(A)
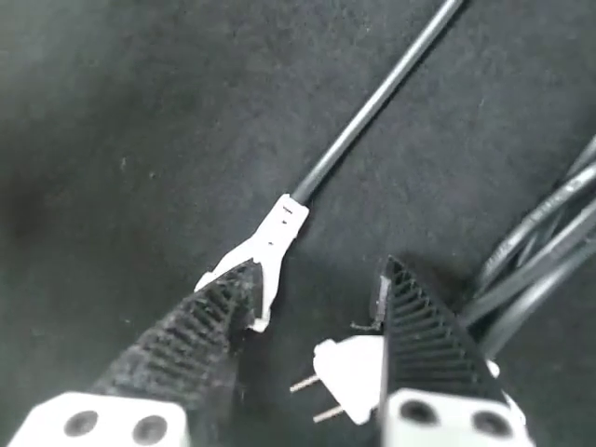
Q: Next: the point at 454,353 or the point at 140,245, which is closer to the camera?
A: point at 454,353
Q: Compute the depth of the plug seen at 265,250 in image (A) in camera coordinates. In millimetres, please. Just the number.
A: 127
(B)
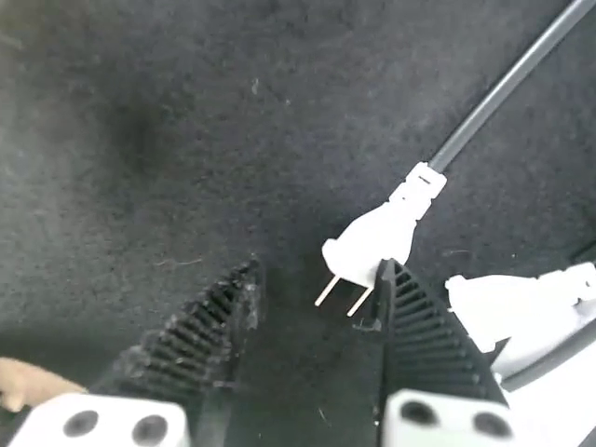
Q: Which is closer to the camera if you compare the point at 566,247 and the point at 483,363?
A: point at 483,363
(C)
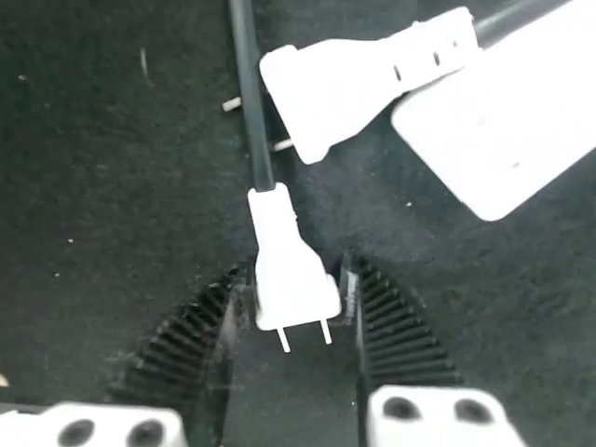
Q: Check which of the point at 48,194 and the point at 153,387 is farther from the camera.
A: point at 48,194
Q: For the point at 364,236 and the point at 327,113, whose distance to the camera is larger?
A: point at 364,236
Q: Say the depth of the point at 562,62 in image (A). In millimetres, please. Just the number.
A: 116
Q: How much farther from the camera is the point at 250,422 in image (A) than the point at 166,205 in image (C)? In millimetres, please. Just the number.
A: 31
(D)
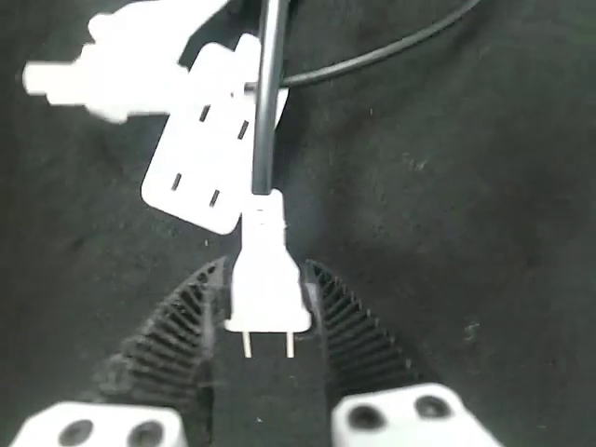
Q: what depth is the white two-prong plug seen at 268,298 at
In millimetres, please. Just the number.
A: 111
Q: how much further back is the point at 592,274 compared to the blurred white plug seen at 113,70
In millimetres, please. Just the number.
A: 54
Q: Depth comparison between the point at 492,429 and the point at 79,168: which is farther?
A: point at 492,429
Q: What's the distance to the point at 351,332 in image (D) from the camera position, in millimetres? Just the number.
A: 99
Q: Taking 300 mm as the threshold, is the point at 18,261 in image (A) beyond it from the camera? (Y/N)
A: N
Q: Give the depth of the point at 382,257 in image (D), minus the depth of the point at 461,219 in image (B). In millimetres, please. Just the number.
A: 31
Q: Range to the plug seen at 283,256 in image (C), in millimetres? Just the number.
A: 102
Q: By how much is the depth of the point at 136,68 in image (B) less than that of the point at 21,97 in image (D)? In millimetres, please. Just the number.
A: 21
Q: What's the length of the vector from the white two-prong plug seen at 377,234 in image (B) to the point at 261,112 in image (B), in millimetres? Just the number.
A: 48
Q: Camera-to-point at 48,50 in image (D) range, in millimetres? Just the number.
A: 128
